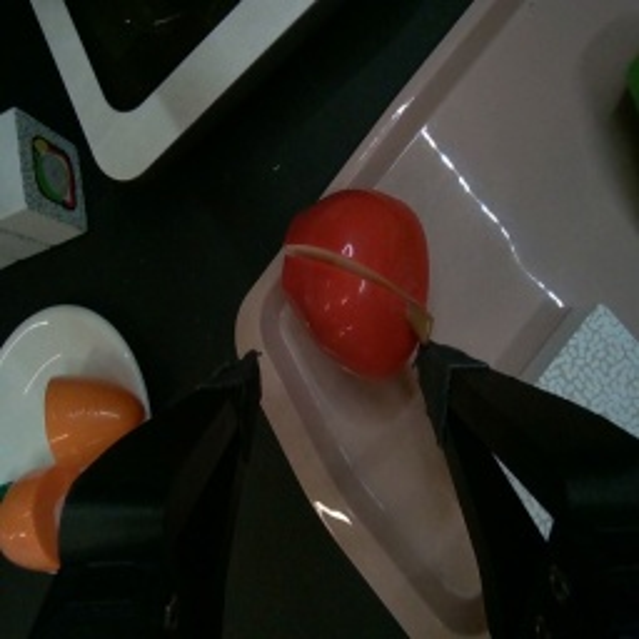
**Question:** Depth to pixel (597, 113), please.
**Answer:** 16.2 centimetres

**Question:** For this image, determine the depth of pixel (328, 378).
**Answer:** 17.9 centimetres

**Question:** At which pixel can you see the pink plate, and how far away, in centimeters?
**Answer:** (512, 203), 16.7 centimetres

